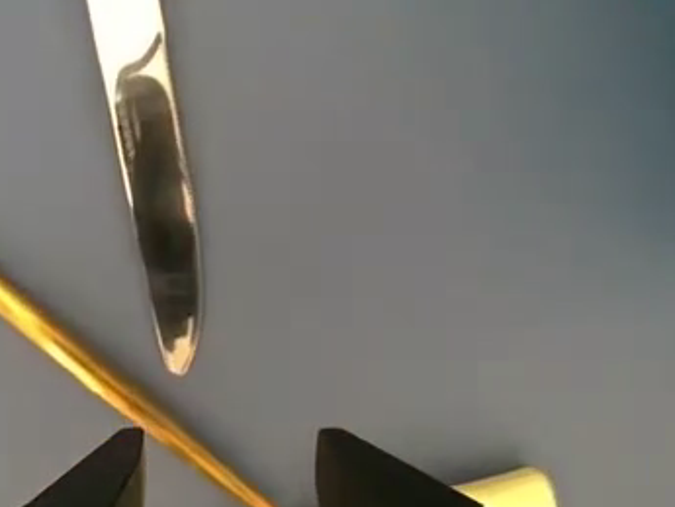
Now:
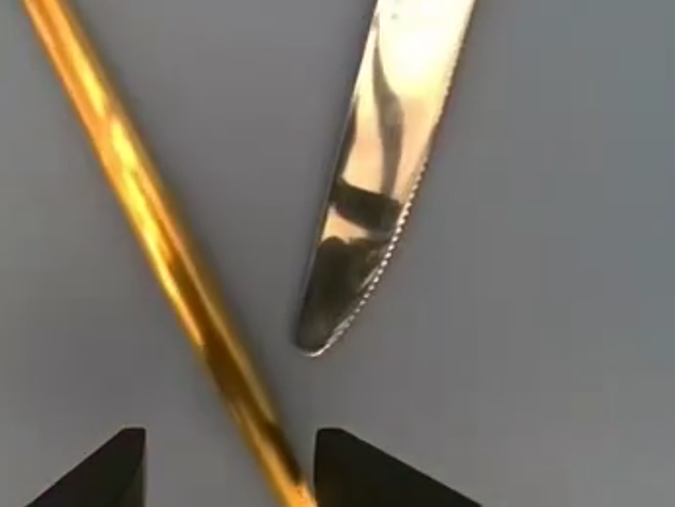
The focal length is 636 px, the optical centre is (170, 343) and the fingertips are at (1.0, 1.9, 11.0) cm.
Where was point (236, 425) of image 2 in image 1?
[157, 437]
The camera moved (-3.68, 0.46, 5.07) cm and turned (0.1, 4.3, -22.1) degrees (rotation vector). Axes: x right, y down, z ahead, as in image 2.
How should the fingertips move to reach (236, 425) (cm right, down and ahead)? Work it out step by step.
In image 1: (157, 437)
Lens distortion: small
Corrected for the turn = (157, 437) rotated by (-0.1, -4.3, 22.1) degrees = (75, 418)
Parallax in x = 75 - 236 = -161 px
Pixels from centre = 75 - 170 = -95 px
Depth = (focal length * move right - pixels from centre * move ahead) / parallax = (636 * (-3.68) - (-95) * 5.07) / (-161) = (-2340.48 - (-481.65)) / (-161) = -1858.83 / (-161) = 11.5 cm
Right of the camera = (x - centre x) * depth / focal length = (236 - 170) * 11.5 / 636 = 1.2 cm
Down from the camera = (y - centre y) * depth / focal length = (425 - 343) * 11.5 / 636 = 1.5 cm
Offset = (right, down, depth) - fingertips = (1.2, 1.5, 11.5) - (1.0, 1.9, 11.0) = (0.2, -0.4, 0.5) cm
Would closing now pinch that exact spot? maybe
